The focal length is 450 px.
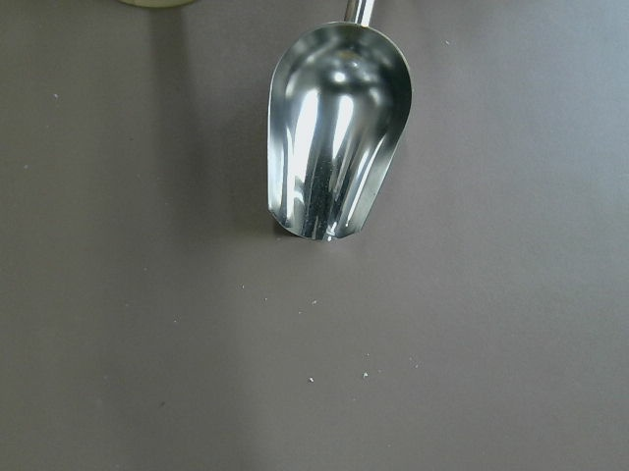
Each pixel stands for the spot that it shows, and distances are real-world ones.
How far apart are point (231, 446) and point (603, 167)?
0.354 m

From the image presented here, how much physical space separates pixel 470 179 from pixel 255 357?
21.1 centimetres

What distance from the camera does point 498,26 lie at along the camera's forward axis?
36.3 cm

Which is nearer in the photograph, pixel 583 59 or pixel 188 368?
pixel 188 368

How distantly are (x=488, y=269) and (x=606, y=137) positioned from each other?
0.473 ft

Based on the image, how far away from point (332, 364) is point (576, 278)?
0.649 ft

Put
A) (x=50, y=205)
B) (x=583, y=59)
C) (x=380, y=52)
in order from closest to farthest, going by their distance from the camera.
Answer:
(x=380, y=52) → (x=50, y=205) → (x=583, y=59)

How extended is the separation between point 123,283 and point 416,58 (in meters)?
0.280

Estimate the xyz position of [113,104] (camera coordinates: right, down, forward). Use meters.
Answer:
(-0.151, -0.097, 0.340)

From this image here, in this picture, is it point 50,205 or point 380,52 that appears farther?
point 50,205

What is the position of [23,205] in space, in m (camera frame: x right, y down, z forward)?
(-0.213, -0.021, 0.330)

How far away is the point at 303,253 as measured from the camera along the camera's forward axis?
33.8cm

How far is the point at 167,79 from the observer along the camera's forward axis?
34.4 cm

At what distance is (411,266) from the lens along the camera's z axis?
1.120ft

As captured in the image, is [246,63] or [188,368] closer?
[188,368]

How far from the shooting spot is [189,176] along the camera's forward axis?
0.338 metres

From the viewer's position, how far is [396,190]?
0.346 meters

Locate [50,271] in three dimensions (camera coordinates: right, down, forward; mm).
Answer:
(-191, 27, 326)

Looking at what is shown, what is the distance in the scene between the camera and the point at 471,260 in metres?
0.344

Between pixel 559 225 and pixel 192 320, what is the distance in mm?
287

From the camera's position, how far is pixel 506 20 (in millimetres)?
364

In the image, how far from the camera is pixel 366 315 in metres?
0.336

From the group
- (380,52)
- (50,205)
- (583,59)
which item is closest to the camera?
(380,52)
